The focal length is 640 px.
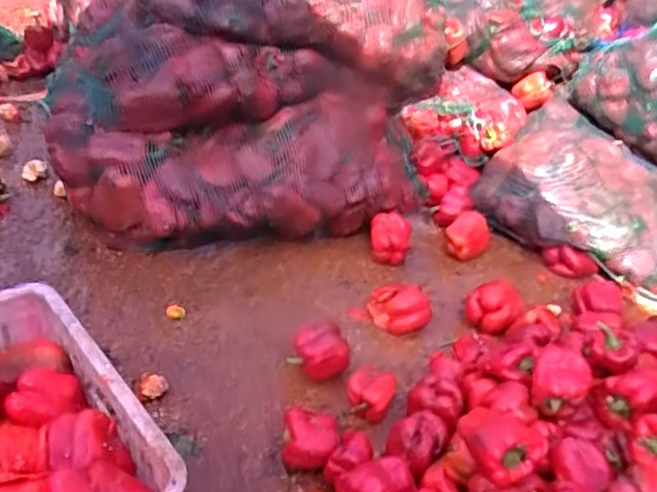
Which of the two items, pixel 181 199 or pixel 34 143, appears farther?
pixel 34 143

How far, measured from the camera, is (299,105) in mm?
1427

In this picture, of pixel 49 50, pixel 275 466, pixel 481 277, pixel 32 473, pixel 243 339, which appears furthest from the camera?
pixel 49 50

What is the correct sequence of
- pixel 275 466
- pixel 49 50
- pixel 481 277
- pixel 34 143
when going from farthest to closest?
pixel 49 50
pixel 34 143
pixel 481 277
pixel 275 466

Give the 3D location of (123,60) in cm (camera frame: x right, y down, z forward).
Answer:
(-47.0, -42.7, 146.1)

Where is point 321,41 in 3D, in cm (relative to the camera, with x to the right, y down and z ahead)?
(-1.8, -45.4, 144.0)

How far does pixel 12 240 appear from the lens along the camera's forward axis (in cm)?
132.1

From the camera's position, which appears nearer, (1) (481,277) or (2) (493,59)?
(1) (481,277)

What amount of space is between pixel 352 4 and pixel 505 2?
56.1 cm

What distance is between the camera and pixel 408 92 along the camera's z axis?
172.1cm

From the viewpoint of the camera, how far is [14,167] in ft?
4.993

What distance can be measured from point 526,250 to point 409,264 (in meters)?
0.307

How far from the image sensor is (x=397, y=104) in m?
1.695

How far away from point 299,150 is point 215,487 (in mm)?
720

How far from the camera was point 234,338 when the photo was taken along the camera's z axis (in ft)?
3.859

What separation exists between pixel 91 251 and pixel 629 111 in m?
1.258

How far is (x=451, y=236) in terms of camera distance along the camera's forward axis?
1.434 meters

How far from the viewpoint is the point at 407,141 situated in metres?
1.537

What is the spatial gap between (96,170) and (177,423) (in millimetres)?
562

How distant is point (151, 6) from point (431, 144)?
0.738 metres

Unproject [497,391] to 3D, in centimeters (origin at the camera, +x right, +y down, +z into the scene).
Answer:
(25.5, 22.1, 98.5)

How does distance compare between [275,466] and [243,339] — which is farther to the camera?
[243,339]

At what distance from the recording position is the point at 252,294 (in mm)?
1271
